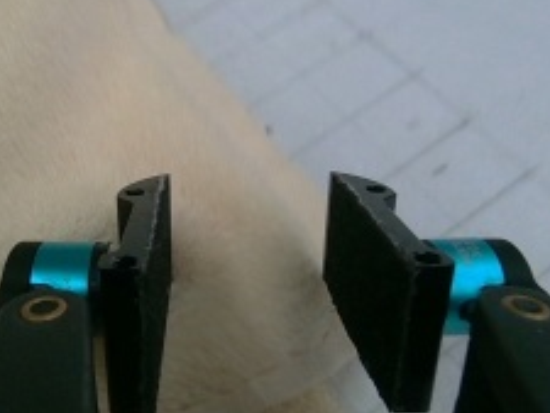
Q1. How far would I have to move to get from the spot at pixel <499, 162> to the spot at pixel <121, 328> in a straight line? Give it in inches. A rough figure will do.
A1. approximately 4 inches

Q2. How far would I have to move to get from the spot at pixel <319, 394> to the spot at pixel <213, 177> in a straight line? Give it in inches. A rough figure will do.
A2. approximately 2 inches

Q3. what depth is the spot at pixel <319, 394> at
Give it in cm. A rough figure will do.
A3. approximately 9 centimeters

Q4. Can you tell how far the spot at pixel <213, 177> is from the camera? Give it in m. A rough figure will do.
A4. approximately 0.12 meters

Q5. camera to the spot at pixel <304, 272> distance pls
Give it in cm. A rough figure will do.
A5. approximately 10 centimeters

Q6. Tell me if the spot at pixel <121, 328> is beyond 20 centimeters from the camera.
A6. no

